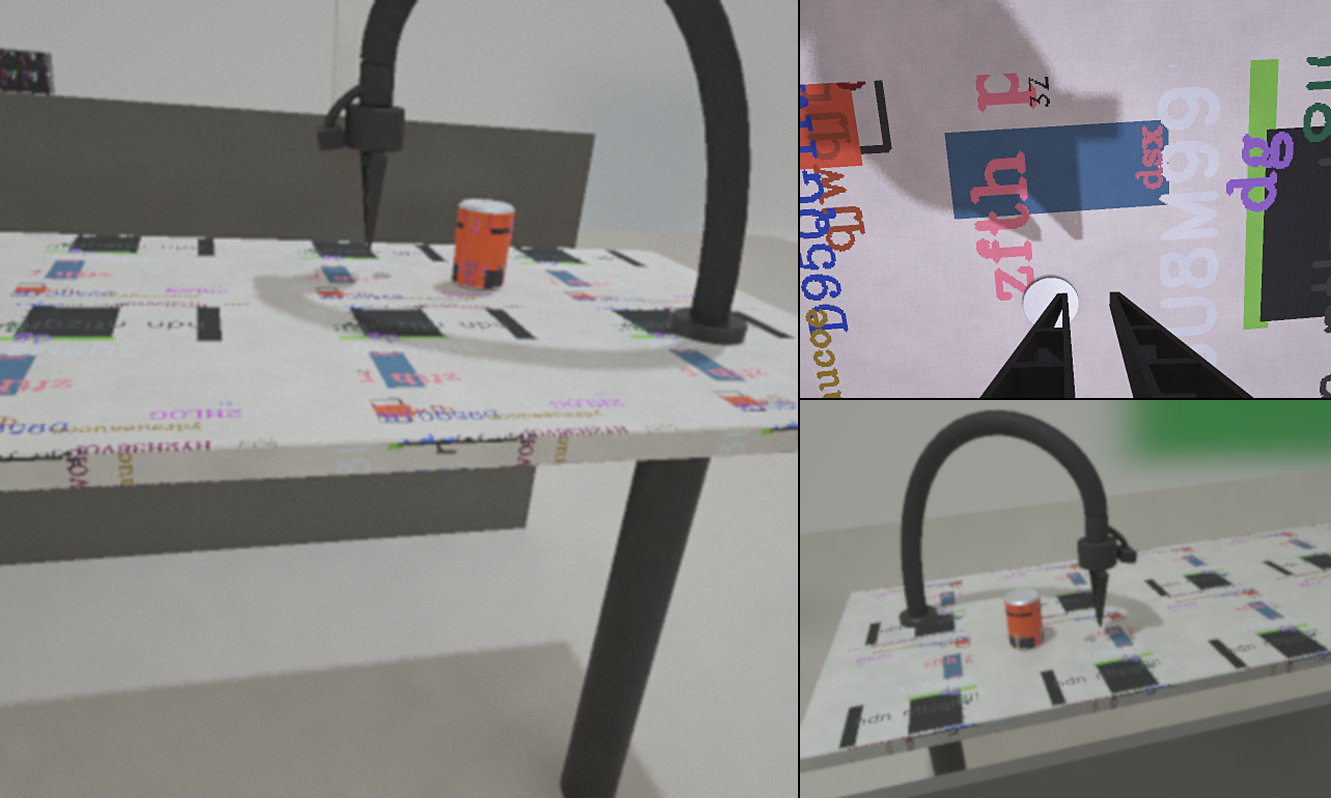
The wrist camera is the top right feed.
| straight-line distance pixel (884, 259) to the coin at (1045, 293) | 7.3 cm |
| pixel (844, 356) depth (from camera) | 17.6 cm |
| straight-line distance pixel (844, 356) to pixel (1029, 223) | 10.6 cm |
